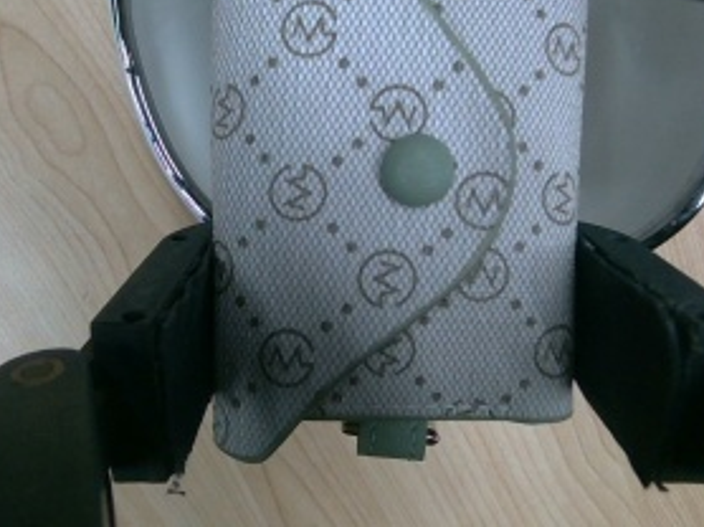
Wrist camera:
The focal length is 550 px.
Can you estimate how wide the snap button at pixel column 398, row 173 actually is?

The snap button at pixel column 398, row 173 is roughly 1.0 centimetres across.

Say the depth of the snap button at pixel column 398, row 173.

From the viewpoint of this photo, the snap button at pixel column 398, row 173 is 7.6 centimetres away.

